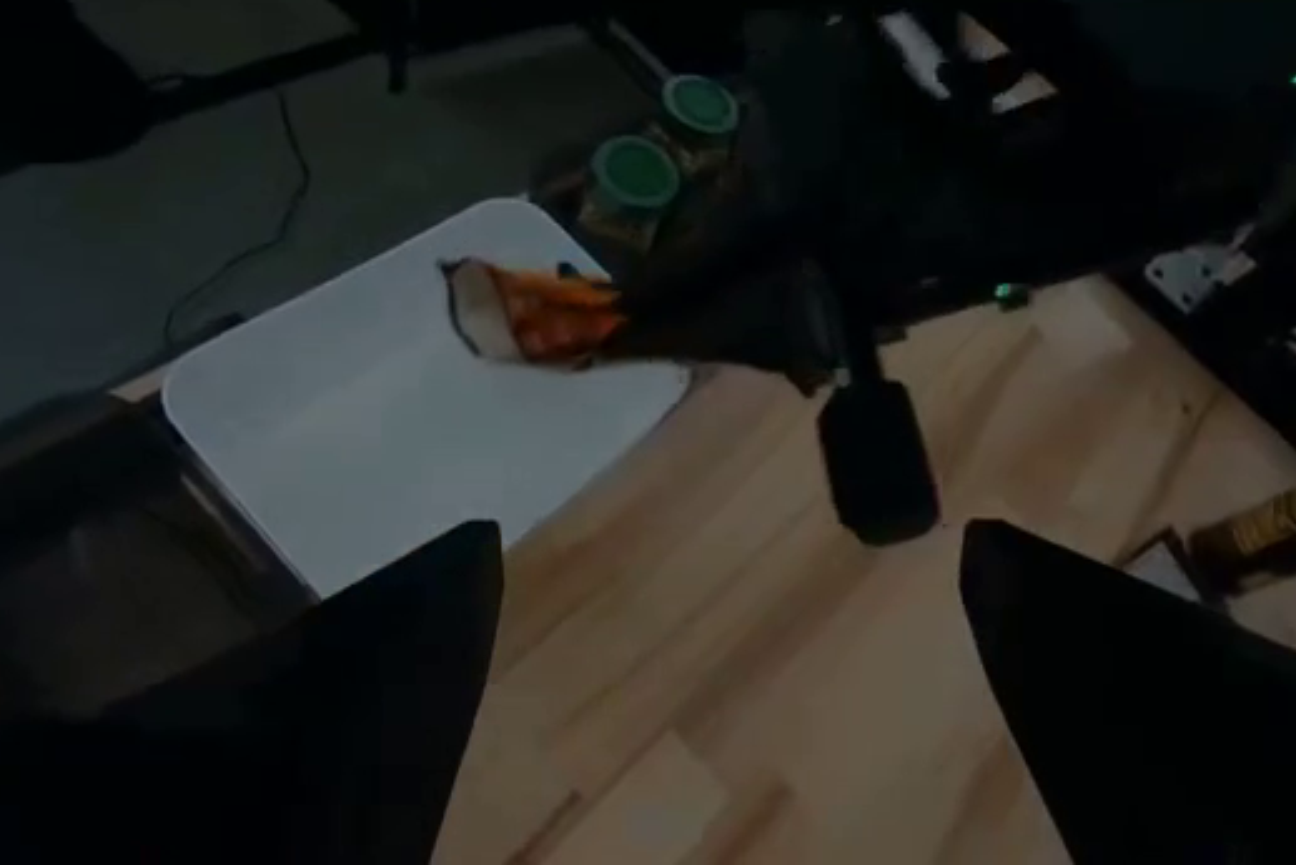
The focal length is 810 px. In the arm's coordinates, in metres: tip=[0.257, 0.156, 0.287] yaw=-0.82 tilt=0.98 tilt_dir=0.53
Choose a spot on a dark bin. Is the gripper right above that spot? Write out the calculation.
Dark bin: pixel (46, 565)
Going straight down, the gripper lands at: (478, 838)
Error right in the image ≈ -0.191 m
Error up in the image ≈ 0.090 m
Image right, in the arm's axes = (cos(yaw), sin(yaw)) = (cos(-0.82), sin(-0.82)) = (0.682, -0.731)
Image up, in the arm's axes = (-sin(yaw), cos(yaw)) = (0.731, 0.682)
Move = error right · image right + error up · image up = -0.191 · (0.682, -0.731) + 0.090 · (0.731, 0.682) = (-0.064, 0.201) m
Goal = tip + move = (0.257, 0.156) + (-0.064, 0.201) = (0.193, 0.357) m
Length of the move = √((-0.064)² + 0.201²) = 0.211 m
Lined up (within 0.02 m)? 0.211 ≥ 0.02, so no
